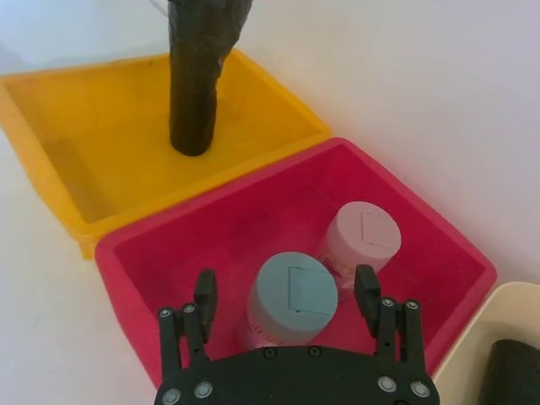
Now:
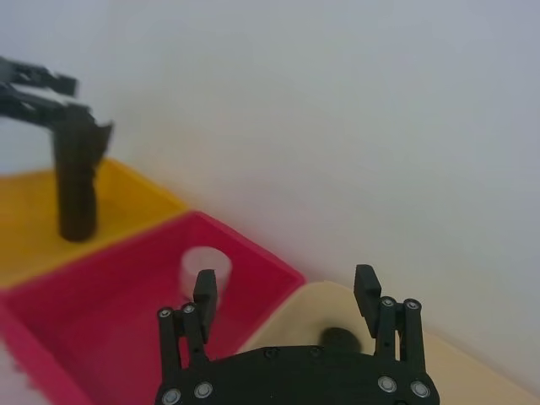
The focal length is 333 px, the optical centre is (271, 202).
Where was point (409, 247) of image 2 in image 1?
out of view
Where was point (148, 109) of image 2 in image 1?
[309, 36]
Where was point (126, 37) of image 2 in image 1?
out of view
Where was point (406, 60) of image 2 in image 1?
out of view
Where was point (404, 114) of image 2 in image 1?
out of view
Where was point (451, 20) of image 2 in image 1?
out of view
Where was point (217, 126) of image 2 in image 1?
[410, 64]
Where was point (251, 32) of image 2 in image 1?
out of view
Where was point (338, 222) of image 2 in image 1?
out of view
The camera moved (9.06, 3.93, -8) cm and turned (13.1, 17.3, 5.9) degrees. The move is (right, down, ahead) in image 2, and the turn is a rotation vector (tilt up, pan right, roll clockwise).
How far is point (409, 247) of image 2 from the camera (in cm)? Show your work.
Same point in image 1: out of view, so can't triangulate
Depth ~ 34.2 cm
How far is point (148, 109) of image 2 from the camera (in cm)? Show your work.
Same point in image 1: (309, 36)
Lens distortion: small
With the camera's turn undone = (309, 36) rotated by (-13.1, -17.3, -5.9) degrees = (196, 123)
Shift in x = 196 - 148 = 48 px
Pixels from centre = 196 - 271 = -75 px
Depth = (focal length * move right - pixels from centre * move ahead) / shift = (333 * 9.06 - (-75) * (-8)) / 48 = (3016.98 - 600) / 48 = 2416.98 / 48 = 50.4 cm
